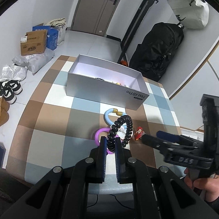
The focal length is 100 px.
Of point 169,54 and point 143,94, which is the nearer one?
point 143,94

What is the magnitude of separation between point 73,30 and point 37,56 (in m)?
1.699

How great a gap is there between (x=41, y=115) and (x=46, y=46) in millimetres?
1188

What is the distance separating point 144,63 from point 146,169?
0.583 meters

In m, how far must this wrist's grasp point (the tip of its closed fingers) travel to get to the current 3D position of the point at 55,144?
0.097

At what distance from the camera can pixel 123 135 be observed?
0.677 ft

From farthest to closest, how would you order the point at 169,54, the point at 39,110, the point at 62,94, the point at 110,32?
1. the point at 110,32
2. the point at 169,54
3. the point at 62,94
4. the point at 39,110

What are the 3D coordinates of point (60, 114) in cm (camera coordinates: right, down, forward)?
(-9.7, 1.0, 18.9)

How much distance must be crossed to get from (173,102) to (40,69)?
3.765 feet

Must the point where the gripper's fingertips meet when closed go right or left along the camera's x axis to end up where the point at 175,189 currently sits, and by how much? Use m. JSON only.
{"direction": "right", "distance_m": 0.043}

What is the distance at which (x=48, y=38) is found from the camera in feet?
2.633

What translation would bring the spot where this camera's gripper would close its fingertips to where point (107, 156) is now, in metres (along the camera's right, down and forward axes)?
(-0.003, 0.042, 0.044)

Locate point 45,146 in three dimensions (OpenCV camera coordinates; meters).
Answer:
(-0.108, 0.062, 0.143)

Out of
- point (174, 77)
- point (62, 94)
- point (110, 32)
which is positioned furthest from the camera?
point (110, 32)

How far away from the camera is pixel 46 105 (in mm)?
188

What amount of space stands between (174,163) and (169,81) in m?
0.524

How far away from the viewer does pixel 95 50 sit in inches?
53.23

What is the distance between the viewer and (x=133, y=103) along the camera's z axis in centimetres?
24.5

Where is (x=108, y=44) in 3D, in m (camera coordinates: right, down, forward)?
(-0.018, -1.228, 1.699)

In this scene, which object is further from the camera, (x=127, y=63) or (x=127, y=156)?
(x=127, y=63)

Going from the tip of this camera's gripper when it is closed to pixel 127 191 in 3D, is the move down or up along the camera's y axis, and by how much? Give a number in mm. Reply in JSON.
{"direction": "down", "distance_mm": 103}

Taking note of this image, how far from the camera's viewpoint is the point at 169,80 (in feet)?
1.636

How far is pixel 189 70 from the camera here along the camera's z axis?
362 millimetres

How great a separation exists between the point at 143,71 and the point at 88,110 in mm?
468

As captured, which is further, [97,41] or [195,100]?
[97,41]

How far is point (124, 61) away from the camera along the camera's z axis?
1213 mm

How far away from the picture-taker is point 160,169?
0.193ft
